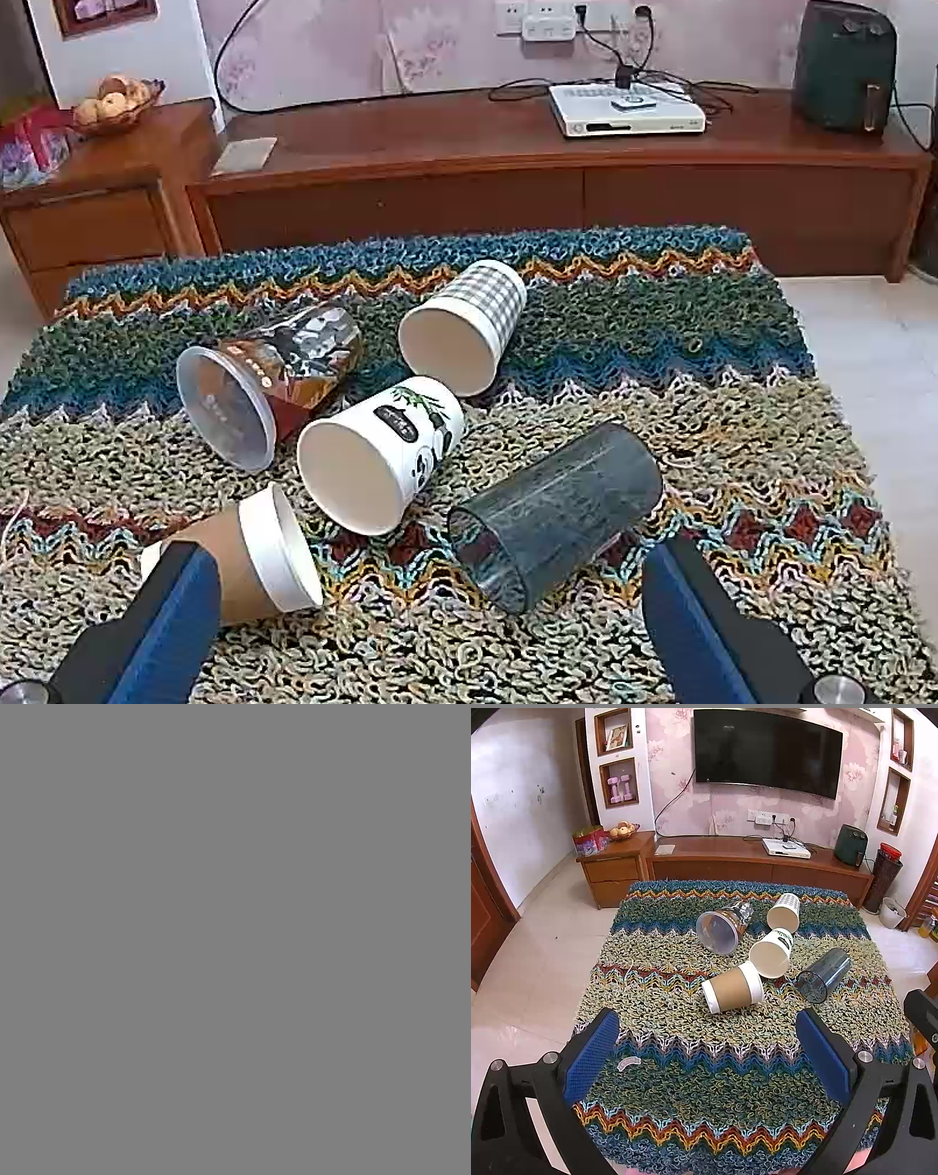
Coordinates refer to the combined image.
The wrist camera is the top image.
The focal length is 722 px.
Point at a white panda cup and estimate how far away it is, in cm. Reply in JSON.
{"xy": [382, 454], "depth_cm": 36.5}
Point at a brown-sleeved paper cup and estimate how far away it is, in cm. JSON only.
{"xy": [254, 558], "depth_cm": 33.5}
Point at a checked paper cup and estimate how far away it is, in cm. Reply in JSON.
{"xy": [463, 328], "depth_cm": 45.7}
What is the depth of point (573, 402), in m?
0.48
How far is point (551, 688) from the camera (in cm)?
32.7
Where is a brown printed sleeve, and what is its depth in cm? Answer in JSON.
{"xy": [265, 384], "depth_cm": 42.6}
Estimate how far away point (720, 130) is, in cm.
145.0
